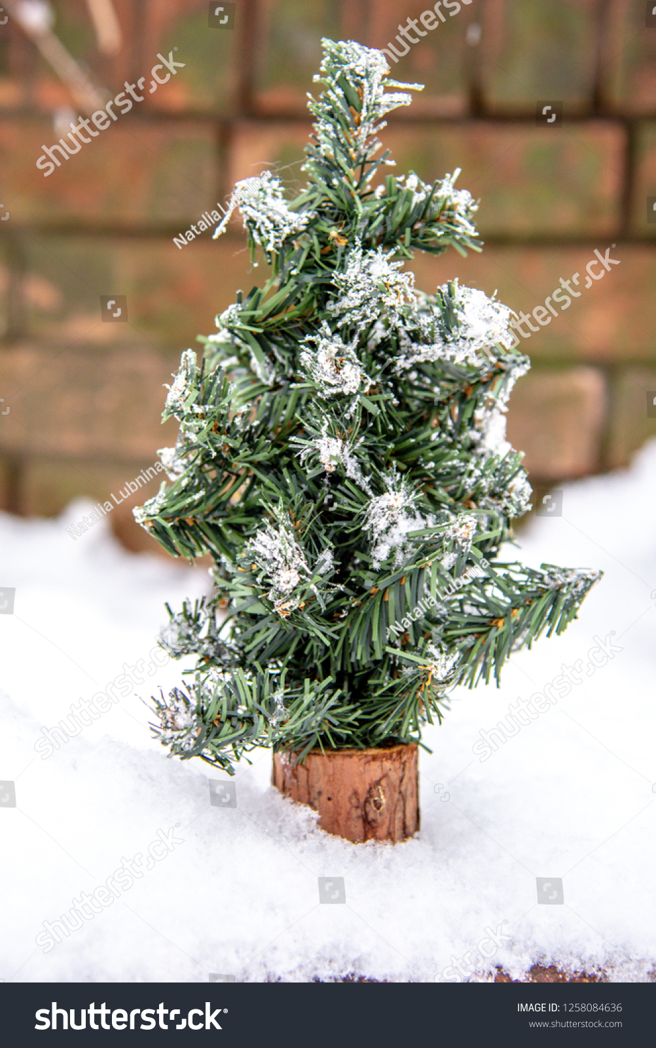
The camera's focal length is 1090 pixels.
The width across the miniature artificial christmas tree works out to ten centimetres.
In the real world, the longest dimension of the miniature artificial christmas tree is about twenty-two centimetres.
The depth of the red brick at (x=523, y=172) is fifty-five centimetres.
